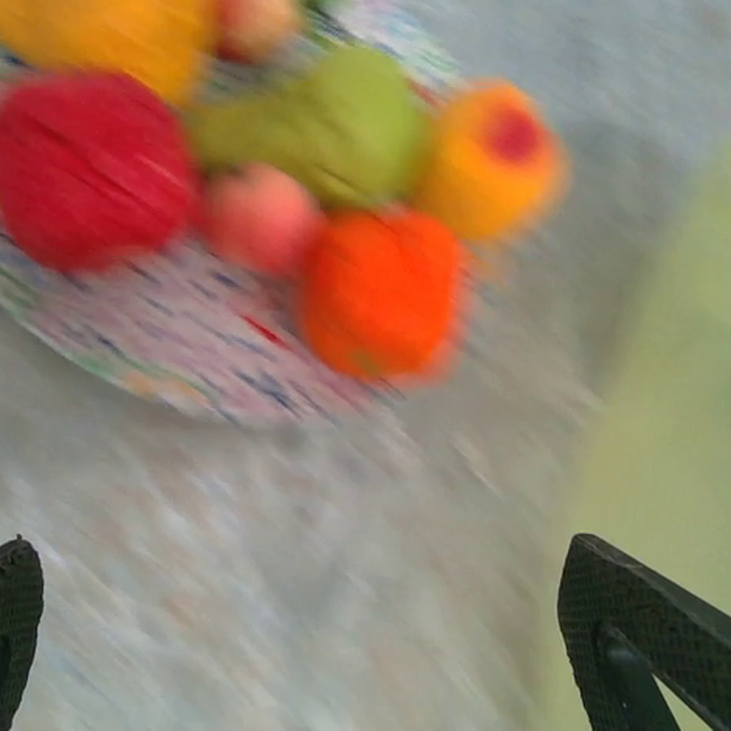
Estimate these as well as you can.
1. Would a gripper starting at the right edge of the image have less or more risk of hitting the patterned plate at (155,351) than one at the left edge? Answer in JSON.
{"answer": "less"}
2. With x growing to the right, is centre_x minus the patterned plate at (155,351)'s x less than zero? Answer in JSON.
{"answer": "no"}
